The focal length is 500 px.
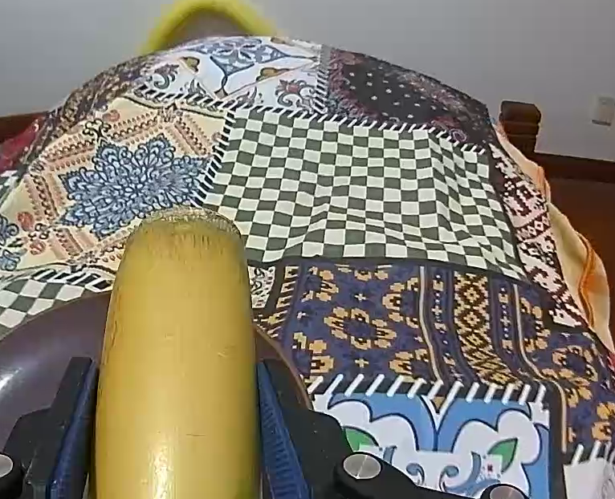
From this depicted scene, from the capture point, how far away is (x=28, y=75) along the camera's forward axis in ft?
4.303

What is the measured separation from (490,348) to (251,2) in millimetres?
1194

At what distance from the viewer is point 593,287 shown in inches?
17.14

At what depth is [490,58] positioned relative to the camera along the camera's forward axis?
1.297 m

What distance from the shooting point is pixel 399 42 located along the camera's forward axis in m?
1.285

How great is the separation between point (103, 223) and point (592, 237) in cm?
138.4

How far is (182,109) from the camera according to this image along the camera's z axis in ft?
1.503

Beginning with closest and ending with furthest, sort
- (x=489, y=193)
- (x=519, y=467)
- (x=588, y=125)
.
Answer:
(x=519, y=467), (x=489, y=193), (x=588, y=125)

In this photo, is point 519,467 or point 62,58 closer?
point 519,467

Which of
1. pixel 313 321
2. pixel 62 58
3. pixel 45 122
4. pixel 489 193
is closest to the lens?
pixel 313 321

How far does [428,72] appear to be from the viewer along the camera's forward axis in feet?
4.383

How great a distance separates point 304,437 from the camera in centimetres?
9.0

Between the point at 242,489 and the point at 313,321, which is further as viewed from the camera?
the point at 313,321

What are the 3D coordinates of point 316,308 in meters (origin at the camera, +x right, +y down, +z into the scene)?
(0.006, 0.033, 0.285)

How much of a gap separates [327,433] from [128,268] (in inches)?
2.51

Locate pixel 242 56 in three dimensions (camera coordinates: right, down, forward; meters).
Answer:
(-0.065, -0.215, 0.522)

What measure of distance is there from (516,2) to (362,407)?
134.8cm

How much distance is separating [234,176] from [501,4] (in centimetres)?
116.5

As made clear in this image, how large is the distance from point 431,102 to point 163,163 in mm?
291

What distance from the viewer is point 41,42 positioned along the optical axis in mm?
1247

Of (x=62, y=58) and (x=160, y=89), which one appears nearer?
(x=160, y=89)

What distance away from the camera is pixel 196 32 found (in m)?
1.239

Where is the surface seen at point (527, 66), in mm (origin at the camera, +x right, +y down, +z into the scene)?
(684, -522, 1304)
